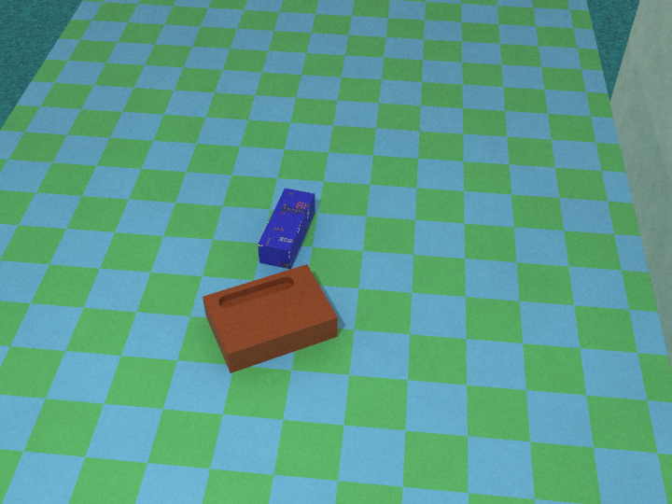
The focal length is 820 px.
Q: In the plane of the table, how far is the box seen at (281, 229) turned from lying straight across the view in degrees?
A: 75°
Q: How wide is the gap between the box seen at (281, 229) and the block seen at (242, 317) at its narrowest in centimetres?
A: 1.9 centimeters
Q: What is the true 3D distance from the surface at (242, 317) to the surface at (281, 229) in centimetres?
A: 9.8 centimeters
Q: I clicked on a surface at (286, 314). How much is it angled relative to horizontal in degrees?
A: 0°
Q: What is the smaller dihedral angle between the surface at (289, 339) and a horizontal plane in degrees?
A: 89°
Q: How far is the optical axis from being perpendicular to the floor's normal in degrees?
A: 46°
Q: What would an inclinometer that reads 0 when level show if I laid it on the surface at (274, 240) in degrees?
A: 0°
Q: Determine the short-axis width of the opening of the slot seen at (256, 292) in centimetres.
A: 1.3 centimeters
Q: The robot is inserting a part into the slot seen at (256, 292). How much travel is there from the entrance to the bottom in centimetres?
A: 0.7 centimeters
